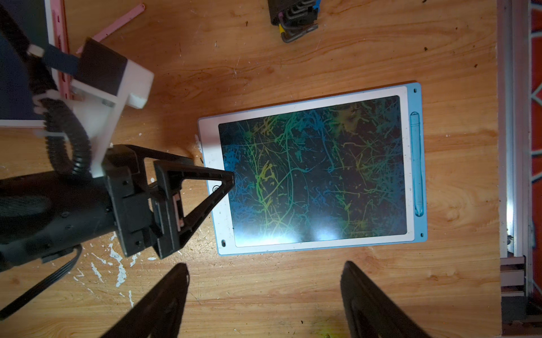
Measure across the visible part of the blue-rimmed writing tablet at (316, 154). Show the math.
Physical size ≈ 18.9 cm
Opposite edges: (308, 99), (330, 247)
Apparent size = sqrt((330 - 308)^2 + (247 - 99)^2) = 150 px
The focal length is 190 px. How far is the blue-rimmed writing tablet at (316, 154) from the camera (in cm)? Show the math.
Depth = focal length * physical size / apparent size = 190 * 18.9 / 150 = 23.9 cm
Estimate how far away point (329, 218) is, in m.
0.258
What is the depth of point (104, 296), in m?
0.313
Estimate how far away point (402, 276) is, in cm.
25.7
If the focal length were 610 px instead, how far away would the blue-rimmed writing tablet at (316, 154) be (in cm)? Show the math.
Depth = focal length * physical size / apparent size = 610 * 18.9 / 150 = 76.9 cm
